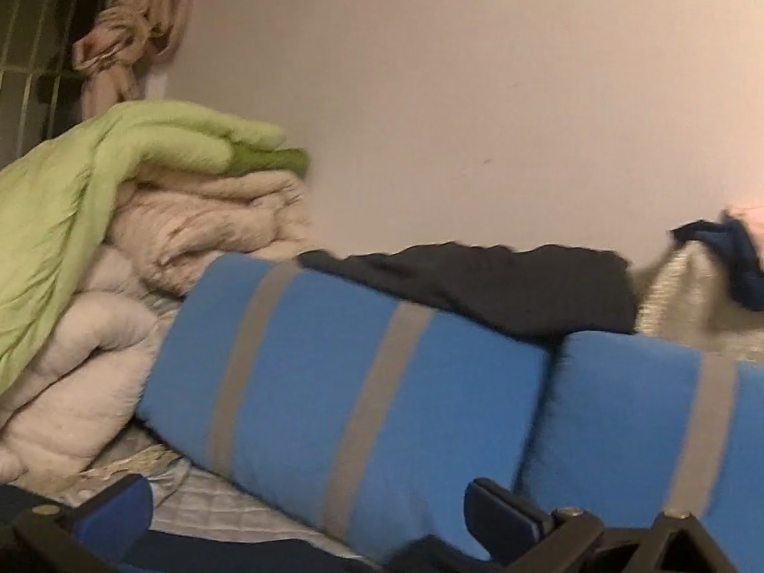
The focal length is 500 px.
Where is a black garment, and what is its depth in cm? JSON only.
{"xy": [547, 292], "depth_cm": 54.3}
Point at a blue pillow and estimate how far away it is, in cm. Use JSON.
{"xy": [352, 406], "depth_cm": 59.2}
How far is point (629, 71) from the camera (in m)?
0.59
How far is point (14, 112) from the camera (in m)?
1.33
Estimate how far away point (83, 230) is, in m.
0.62
